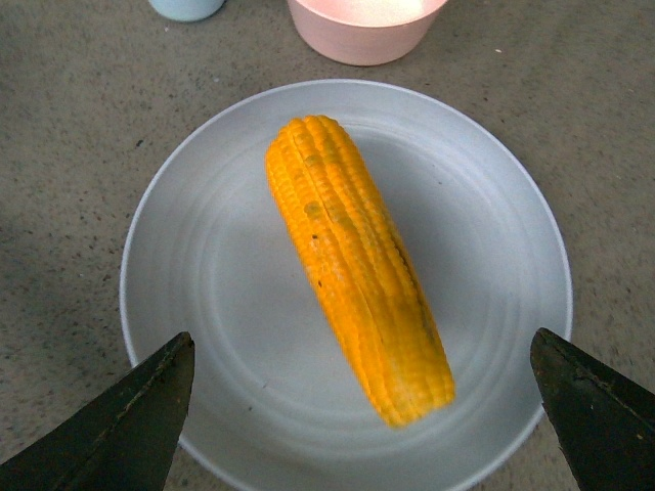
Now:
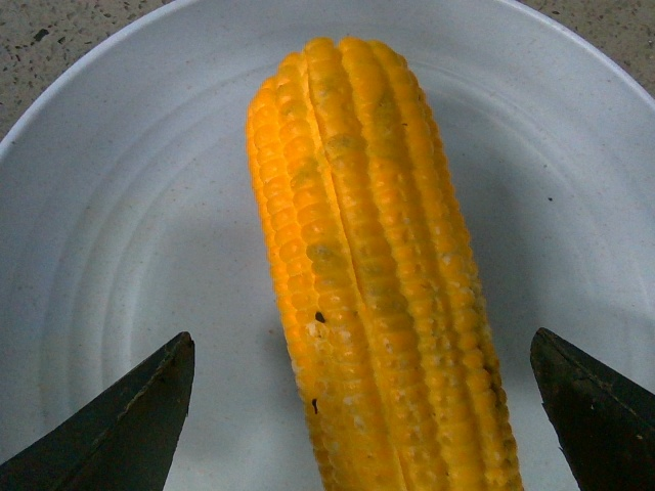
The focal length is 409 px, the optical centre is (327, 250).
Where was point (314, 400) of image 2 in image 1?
[319, 281]
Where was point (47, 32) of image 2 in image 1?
[143, 141]
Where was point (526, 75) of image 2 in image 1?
[409, 119]
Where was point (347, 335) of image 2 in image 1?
[327, 239]
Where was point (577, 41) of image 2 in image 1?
[429, 98]
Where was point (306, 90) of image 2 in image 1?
[292, 140]
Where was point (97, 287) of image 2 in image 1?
[193, 265]
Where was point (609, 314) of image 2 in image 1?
[486, 239]
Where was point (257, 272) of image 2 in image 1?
[279, 246]
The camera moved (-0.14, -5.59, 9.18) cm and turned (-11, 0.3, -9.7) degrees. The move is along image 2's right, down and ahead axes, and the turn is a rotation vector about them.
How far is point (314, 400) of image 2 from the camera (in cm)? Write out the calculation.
Match in image 1: (319, 281)
Lens distortion: small
With the camera's turn undone = (319, 281) rotated by (11, -0.3, 9.7) degrees = (318, 201)
Disparity in y = 201 - 400 = -199 px
Pixels from centre = 201 - 250 = -49 px
Depth = (focal length * move down - pixels from centre * move ahead) / disparity = (409 * (-5.59) - (-49) * 9.18) / (-199) = (-2286.31 - (-449.82)) / (-199) = -1836.49 / (-199) = 9.2 cm
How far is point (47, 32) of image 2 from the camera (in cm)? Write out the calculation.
Match in image 1: (143, 141)
Lens distortion: small
With the camera's turn undone = (143, 141) rotated by (11, -0.3, 9.7) degrees = (155, 18)
Disparity in x = 155 - 47 = 108 px
Pixels from centre = 155 - 327 = -172 px
Depth = (focal length * move right - pixels from centre * move ahead) / disparity = (409 * (-0.14) - (-172) * 9.18) / 108 = (-57.26 - (-1578.96)) / 108 = 1521.7 / 108 = 14.1 cm
